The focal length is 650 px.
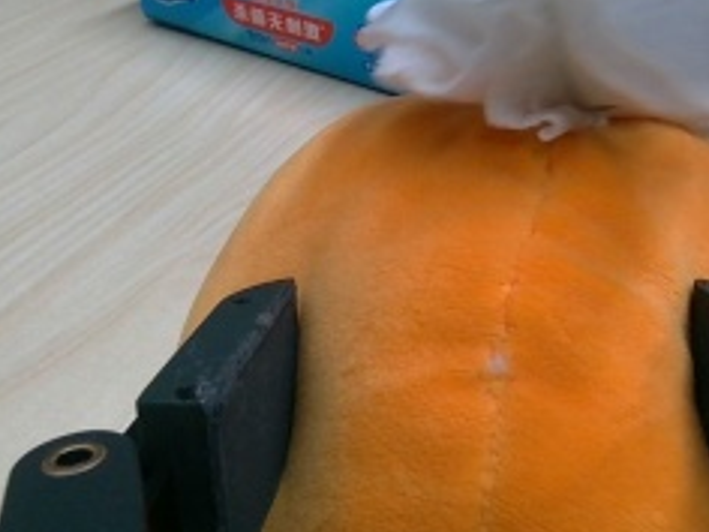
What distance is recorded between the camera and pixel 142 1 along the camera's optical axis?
0.353 meters

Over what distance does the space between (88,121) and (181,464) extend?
0.843 ft

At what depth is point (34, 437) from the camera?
17.9cm

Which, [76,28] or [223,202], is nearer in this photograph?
[223,202]

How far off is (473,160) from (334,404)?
40 mm

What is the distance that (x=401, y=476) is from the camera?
0.077 m

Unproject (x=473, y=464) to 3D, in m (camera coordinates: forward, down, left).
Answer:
(0.074, 0.023, -0.014)

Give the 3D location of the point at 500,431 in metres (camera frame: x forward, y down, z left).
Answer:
(0.075, 0.020, -0.017)

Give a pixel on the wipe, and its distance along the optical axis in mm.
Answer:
(611, 13), 89 mm

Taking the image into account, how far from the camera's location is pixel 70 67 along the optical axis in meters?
0.329

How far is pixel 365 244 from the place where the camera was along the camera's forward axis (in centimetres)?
9.2

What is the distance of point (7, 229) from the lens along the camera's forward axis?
241 mm

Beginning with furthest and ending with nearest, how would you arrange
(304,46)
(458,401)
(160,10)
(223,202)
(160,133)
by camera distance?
(160,10), (304,46), (160,133), (223,202), (458,401)

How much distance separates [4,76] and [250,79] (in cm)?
11.1

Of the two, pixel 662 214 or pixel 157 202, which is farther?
pixel 157 202

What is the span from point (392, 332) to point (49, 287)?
0.170m

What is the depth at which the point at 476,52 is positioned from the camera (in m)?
0.098

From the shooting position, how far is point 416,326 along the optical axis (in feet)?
0.271
